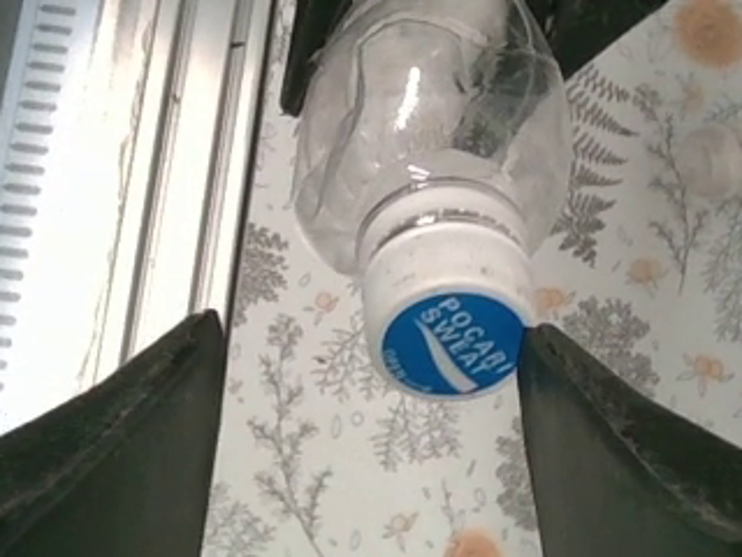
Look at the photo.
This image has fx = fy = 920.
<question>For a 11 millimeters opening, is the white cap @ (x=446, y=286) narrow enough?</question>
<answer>nope</answer>
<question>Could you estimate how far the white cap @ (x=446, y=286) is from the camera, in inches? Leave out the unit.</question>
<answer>5.6</answer>
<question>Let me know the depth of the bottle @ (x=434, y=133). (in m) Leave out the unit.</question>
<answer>0.173</answer>
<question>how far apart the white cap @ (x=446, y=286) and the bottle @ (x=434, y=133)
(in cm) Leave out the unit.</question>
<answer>4.0</answer>
